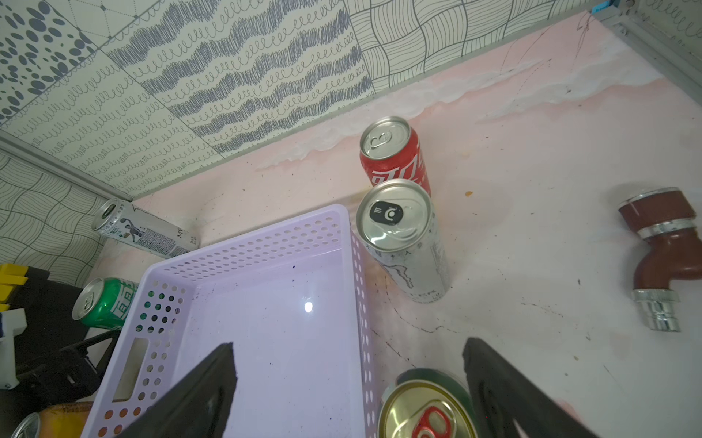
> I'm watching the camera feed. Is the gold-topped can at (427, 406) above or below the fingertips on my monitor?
Below.
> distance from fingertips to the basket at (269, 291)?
298 mm.
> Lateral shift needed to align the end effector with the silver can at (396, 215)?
Right: 32 mm.
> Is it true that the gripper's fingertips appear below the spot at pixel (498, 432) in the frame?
No.
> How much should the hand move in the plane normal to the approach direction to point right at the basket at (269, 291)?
Left: 118 mm; down: 169 mm.
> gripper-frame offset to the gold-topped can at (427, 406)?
Right: 45 mm; down: 68 mm; forward: 18 mm.
